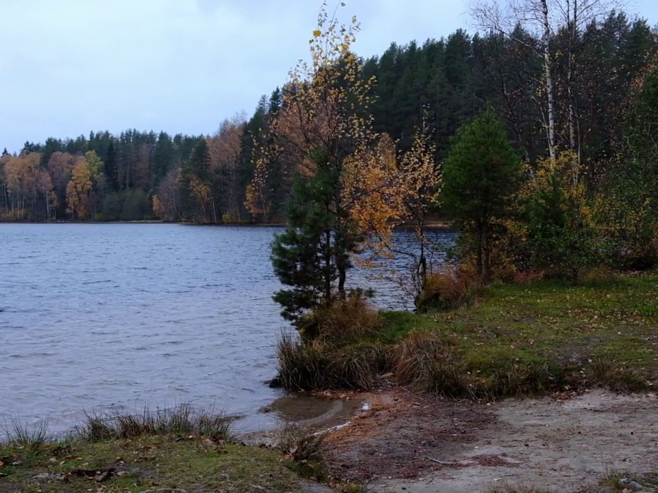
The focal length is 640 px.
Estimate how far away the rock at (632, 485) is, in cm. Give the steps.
Endpoints: (617, 481), (644, 488)
Real size ≈ 26.2 cm
Size in pixels = sqrt((644 - 617)^2 + (488 - 481)^2) = 28 px
Distance from the camera = focal length * real size / size in pixels = 640 * 26.2 / 28 = 598.9 cm
